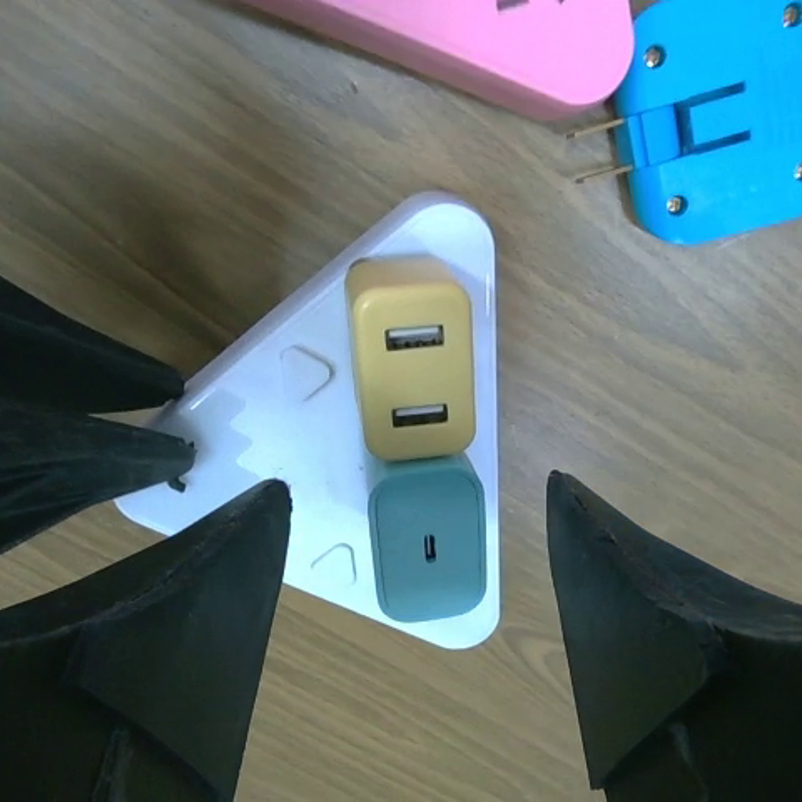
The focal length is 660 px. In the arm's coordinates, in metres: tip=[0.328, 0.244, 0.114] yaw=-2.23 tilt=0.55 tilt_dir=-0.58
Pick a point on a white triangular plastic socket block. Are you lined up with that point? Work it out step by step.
White triangular plastic socket block: at (416, 234)
Going straight down, the gripper lands at: (416, 490)
Offset right in the picture ≈ -0.003 m
Offset up in the picture ≈ 0.052 m
Picture right, in the arm's axes = (cos(yaw), sin(yaw)) = (cos(-2.23), sin(-2.23)) = (-0.612, -0.790)
Picture up, in the arm's axes = (-sin(yaw), cos(yaw)) = (0.790, -0.612)
Move = offset right × picture right + offset up × picture up = -0.003 × (-0.612, -0.790) + 0.052 × (0.790, -0.612) = (0.043, -0.029) m
Target = tip + move = (0.328, 0.244) + (0.043, -0.029) = (0.371, 0.215) m
Length of the move = √(0.043² + (-0.029)²) = 0.052 m
Lined up (within 0.02 m)? 0.052 ≥ 0.02, so no
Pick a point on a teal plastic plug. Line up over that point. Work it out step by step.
Teal plastic plug: at (431, 548)
Going straight down, the gripper lands at: (416, 490)
Offset right in the picture ≈ 0.003 m
Offset up in the picture ≈ -0.017 m
Picture right, in the arm's axes = (cos(yaw), sin(yaw)) = (cos(-2.23), sin(-2.23)) = (-0.612, -0.790)
Picture up, in the arm's axes = (-sin(yaw), cos(yaw)) = (0.790, -0.612)
Move = offset right × picture right + offset up × picture up = 0.003 × (-0.612, -0.790) + (-0.017) × (0.790, -0.612) = (-0.015, 0.008) m
Target = tip + move = (0.328, 0.244) + (-0.015, 0.008) = (0.313, 0.252) m
Length of the move = √((-0.015)² + 0.008²) = 0.017 m
Lined up before the move (within 0.02 m)? 0.017 < 0.02, so yes
